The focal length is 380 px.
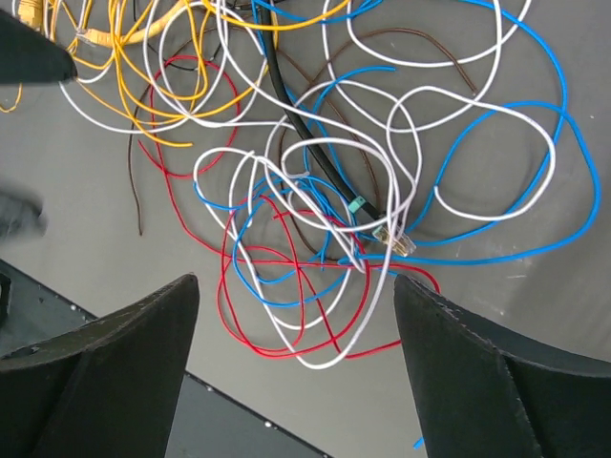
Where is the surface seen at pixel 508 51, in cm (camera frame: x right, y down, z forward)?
(10.8, -9.6, 19.6)

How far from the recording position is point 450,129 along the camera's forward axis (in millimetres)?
211

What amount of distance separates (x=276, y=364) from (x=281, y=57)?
0.210 m

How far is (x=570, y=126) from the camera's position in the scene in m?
0.191

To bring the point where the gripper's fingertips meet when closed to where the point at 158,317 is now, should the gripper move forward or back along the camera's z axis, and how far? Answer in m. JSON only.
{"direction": "back", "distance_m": 0.043}

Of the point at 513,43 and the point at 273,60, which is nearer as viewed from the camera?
the point at 513,43

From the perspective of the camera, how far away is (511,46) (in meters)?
0.195

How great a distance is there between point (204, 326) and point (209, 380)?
0.144 feet

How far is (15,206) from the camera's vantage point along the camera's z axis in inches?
4.09

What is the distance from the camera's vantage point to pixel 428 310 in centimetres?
11.1

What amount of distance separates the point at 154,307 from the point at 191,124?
0.631 ft

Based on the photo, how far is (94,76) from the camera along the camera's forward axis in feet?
0.943

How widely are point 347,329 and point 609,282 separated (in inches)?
5.78

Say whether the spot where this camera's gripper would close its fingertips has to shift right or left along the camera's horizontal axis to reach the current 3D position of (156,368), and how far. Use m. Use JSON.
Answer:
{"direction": "left", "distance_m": 0.039}

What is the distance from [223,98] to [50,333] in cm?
27.5

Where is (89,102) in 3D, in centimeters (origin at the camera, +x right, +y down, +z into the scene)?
(-17.2, -10.3, 29.4)

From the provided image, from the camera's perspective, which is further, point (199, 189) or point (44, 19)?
point (44, 19)

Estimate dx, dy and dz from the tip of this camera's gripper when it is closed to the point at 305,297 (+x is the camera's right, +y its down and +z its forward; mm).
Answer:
(4, 24, 105)

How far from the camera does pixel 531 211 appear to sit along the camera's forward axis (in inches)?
7.97

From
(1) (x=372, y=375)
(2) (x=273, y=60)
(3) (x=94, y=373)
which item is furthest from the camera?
(1) (x=372, y=375)

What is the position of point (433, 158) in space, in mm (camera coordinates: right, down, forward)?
(74, -42, 216)

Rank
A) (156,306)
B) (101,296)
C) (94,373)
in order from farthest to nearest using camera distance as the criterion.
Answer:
(101,296) → (156,306) → (94,373)

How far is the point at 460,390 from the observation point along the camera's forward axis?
0.089 meters

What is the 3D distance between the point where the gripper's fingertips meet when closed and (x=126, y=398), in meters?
0.075

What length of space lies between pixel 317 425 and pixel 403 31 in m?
0.262

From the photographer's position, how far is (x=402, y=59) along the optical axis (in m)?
0.214

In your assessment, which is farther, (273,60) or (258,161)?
(258,161)
